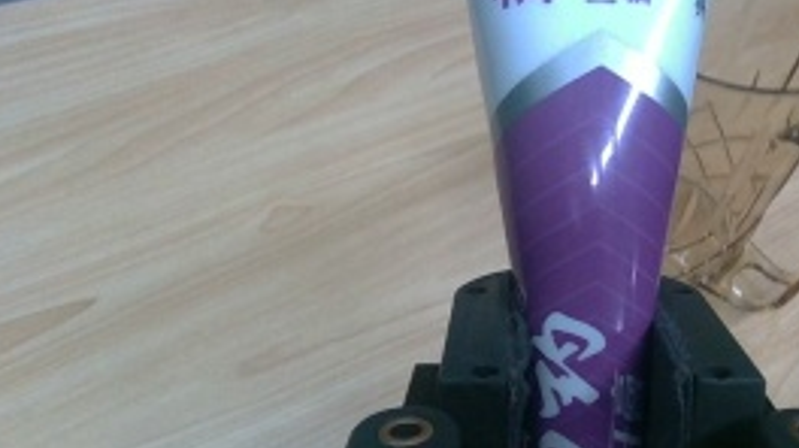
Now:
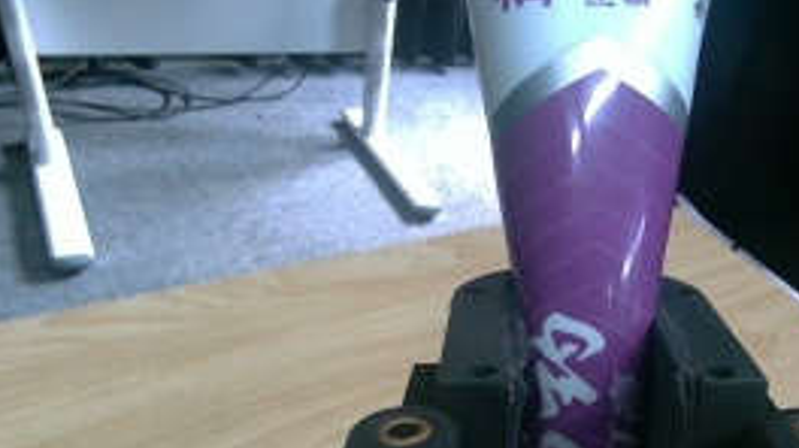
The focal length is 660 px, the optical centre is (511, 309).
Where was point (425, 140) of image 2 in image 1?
out of view
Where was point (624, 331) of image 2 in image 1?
moved
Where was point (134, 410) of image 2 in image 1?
[265, 44]
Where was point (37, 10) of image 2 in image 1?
out of view
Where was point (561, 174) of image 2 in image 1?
moved
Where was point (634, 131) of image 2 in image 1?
moved
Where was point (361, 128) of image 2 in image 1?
out of view
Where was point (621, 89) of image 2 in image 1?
moved
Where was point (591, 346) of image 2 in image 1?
moved
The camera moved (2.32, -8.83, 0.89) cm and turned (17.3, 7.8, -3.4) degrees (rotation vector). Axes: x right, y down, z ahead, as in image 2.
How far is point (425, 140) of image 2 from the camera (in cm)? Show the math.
Same point in image 1: out of view, so can't triangulate
Depth: about 184.2 cm
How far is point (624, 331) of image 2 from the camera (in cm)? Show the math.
Same point in image 1: it moved, so can't triangulate
Depth: about 8.4 cm
